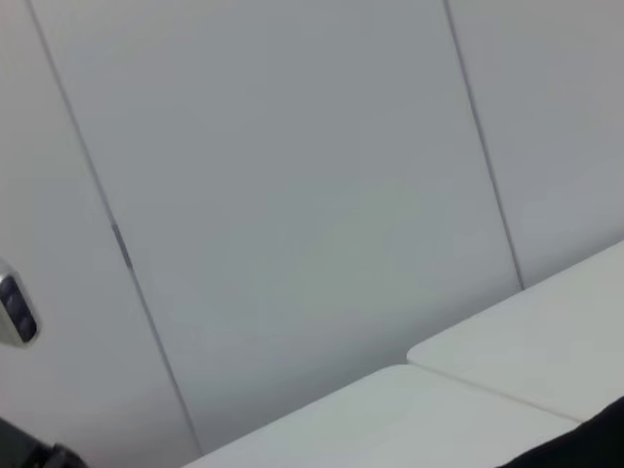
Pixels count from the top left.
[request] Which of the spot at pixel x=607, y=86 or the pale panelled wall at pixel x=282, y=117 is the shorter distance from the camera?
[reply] The pale panelled wall at pixel x=282, y=117
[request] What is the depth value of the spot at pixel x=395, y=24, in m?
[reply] Around 0.899 meters
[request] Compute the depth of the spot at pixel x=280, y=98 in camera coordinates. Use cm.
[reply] Around 86.3 centimeters
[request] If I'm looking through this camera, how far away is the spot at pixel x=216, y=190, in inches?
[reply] Around 33.4 inches
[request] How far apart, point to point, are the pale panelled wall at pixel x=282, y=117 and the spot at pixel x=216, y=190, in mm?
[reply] Around 97 millimeters
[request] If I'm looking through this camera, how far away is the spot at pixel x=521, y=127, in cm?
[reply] Around 96.6 centimeters
